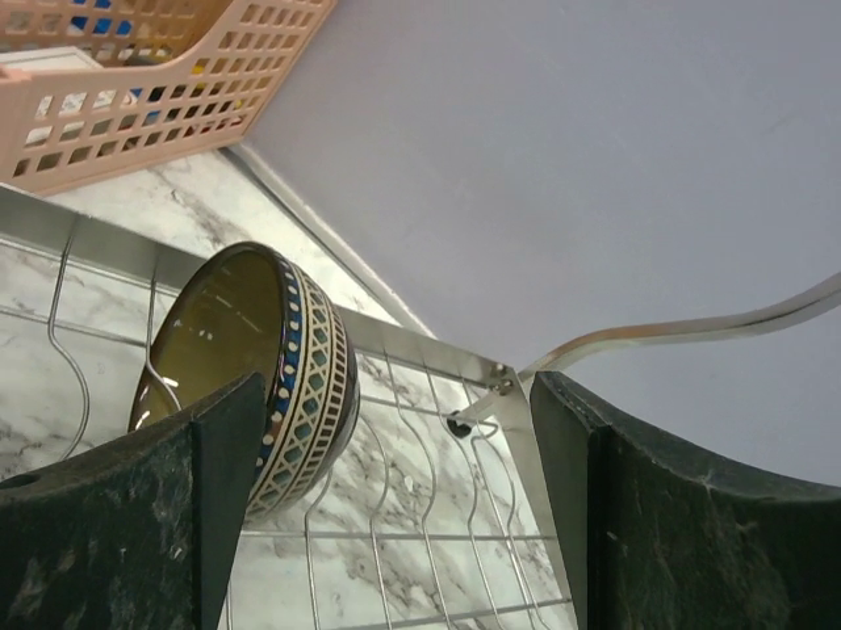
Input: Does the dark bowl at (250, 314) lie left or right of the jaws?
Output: left
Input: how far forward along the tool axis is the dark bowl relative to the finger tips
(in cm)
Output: about 6.3 cm
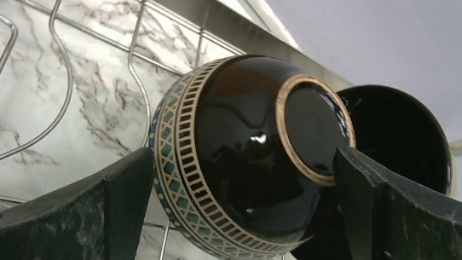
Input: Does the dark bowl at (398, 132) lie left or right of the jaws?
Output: right
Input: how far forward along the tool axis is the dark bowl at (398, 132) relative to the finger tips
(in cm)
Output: about 2.8 cm
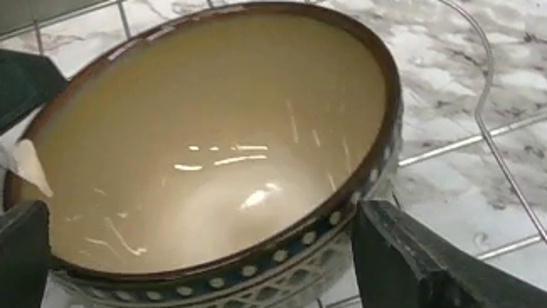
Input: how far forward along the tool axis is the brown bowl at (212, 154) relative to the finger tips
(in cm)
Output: about 5.0 cm
